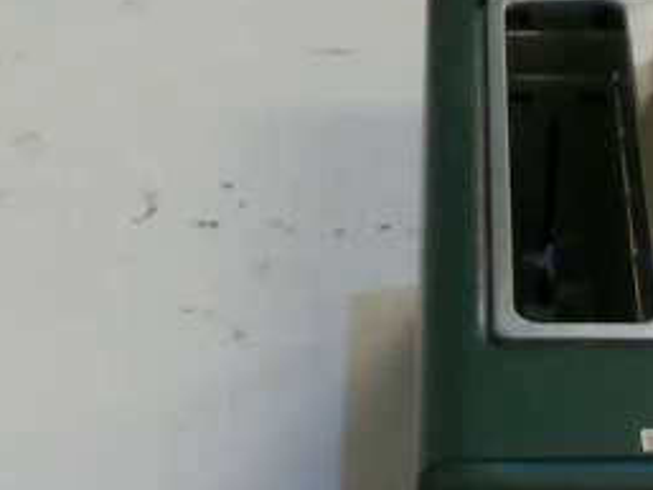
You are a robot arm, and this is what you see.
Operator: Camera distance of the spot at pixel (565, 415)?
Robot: ~13.3in
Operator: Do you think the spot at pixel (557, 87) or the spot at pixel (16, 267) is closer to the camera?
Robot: The spot at pixel (557, 87)
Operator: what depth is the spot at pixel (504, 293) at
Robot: ~14.4in
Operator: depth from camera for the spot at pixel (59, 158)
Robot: ~26.2in
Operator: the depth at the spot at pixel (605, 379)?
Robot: ~13.5in
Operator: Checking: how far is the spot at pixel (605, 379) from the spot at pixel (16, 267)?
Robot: ~13.1in
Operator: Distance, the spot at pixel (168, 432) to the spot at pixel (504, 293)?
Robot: ~8.5in
